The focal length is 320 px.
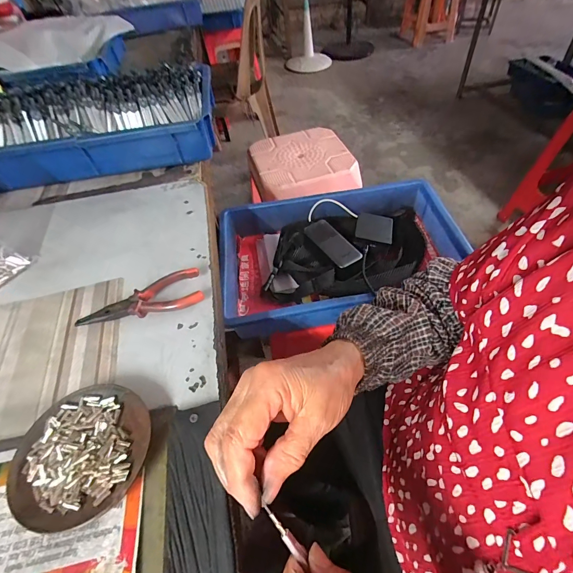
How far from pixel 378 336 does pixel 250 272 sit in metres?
0.430

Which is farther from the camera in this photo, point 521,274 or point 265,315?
point 265,315

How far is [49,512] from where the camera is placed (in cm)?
26.2

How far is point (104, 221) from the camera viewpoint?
1.785ft

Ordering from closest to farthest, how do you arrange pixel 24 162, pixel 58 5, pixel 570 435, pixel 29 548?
pixel 570 435
pixel 29 548
pixel 24 162
pixel 58 5

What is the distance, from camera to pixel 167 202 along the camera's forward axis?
1.834ft

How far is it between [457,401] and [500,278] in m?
0.103

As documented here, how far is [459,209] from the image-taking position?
1478mm

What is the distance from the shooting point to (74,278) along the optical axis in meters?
0.459

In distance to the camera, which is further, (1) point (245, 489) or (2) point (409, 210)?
(2) point (409, 210)

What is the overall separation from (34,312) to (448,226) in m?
0.665

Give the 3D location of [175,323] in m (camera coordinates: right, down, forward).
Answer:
(-0.128, 0.046, 0.387)

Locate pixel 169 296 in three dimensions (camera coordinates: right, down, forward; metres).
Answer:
(-0.145, 0.015, 0.417)

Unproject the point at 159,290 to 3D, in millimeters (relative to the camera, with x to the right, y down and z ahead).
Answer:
(-156, 7, 416)

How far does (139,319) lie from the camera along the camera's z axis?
396 mm

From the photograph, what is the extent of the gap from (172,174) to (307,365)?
1.722ft

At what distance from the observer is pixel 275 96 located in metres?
2.440

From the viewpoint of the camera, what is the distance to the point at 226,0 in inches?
77.48

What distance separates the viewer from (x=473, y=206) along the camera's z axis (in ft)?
4.832

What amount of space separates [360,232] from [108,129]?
48.2cm

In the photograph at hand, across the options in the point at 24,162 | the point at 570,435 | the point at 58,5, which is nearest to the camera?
the point at 570,435

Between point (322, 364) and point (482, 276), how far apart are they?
167 millimetres

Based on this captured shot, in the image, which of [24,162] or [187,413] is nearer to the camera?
[187,413]
